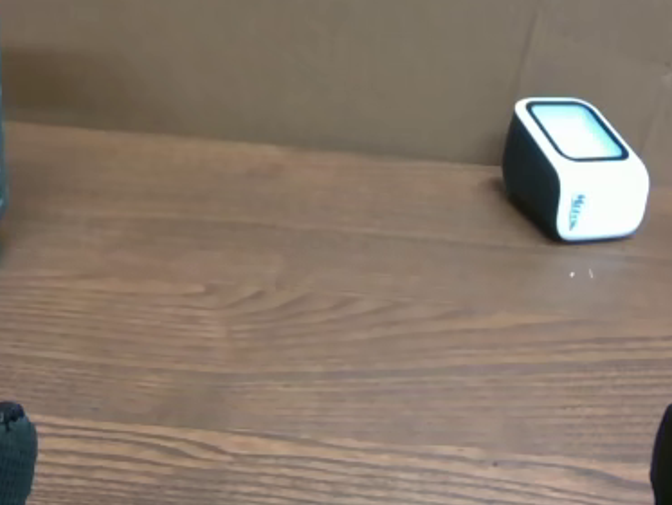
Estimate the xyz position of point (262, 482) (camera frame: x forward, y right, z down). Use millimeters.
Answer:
(280, -35, 108)

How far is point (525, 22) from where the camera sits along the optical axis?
55.1 cm

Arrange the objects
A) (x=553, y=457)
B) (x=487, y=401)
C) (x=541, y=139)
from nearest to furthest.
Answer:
(x=553, y=457), (x=487, y=401), (x=541, y=139)

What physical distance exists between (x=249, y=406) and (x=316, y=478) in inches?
2.19

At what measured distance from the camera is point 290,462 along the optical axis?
0.291 m

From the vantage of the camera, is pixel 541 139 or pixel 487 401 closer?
pixel 487 401

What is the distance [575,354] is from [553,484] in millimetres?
107

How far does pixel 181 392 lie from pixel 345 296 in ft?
0.435

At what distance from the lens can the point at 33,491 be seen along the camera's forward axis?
0.868ft

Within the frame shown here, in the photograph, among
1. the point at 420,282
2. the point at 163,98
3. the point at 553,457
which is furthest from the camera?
the point at 163,98

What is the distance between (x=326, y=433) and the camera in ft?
1.006

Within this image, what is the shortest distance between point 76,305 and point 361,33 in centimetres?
36.7

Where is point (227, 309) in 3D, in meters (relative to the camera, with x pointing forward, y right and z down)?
(0.384, -0.070, 0.037)

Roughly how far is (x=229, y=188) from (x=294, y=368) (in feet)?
0.767

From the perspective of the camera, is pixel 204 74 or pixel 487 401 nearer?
pixel 487 401

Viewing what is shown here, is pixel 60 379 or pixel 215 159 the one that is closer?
pixel 60 379

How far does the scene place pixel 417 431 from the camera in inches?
12.33

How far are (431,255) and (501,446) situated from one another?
7.18 inches

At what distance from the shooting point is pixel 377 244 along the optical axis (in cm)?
46.9

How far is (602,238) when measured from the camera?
0.501 meters

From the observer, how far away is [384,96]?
598 millimetres

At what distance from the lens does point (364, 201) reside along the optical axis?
531 mm

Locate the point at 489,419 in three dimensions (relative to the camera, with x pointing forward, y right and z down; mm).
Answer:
(325, 84, 91)
